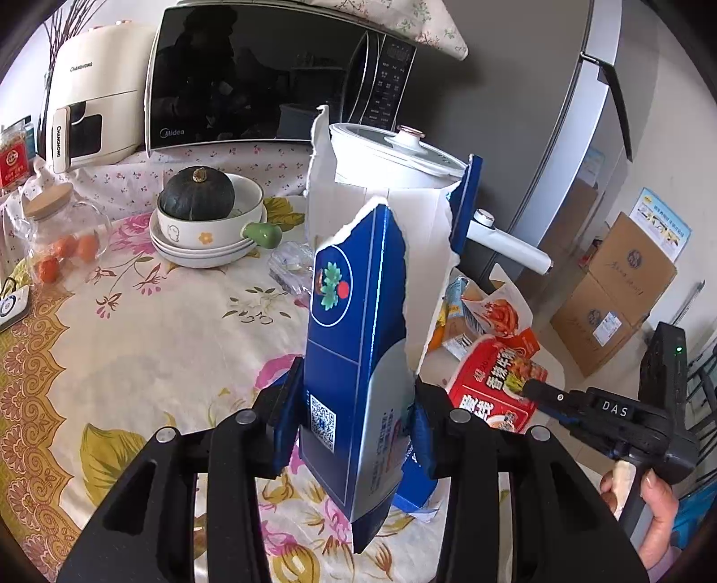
the torn blue carton at (x=354, y=350) depth: 79 mm
the cup at (x=493, y=381) distance from viewpoint: 201 mm
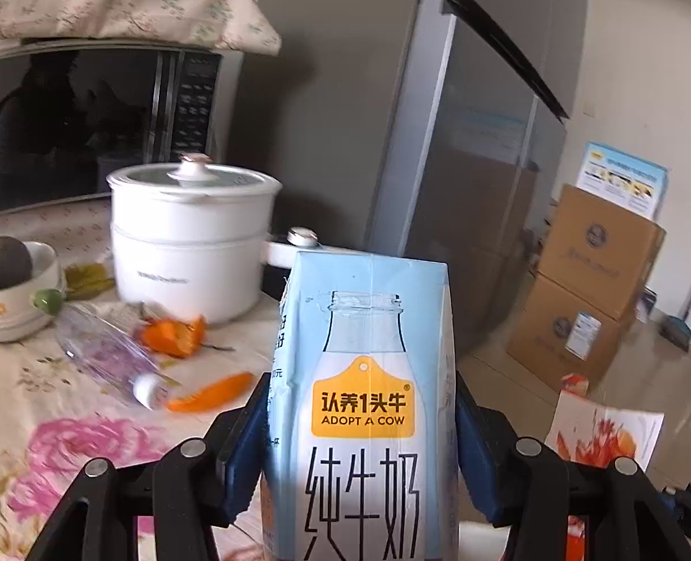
the empty plastic bottle at (x=108, y=356) depth: 285 mm
the white pot at (x=193, y=237) distance from viewpoint: 355 mm
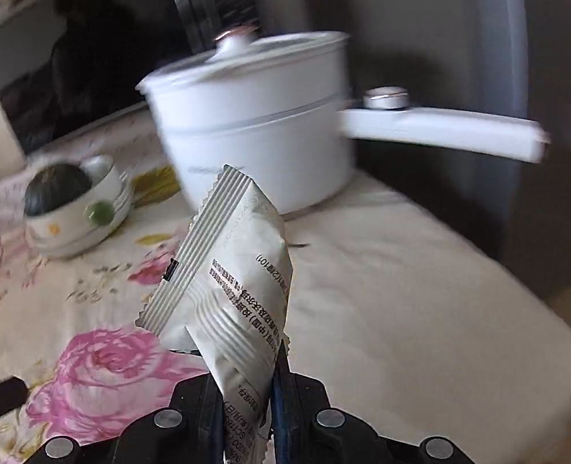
the crumpled silver wrapper at (x=229, y=286) depth: 103 mm
the table at (x=424, y=292) distance from viewpoint: 266 mm
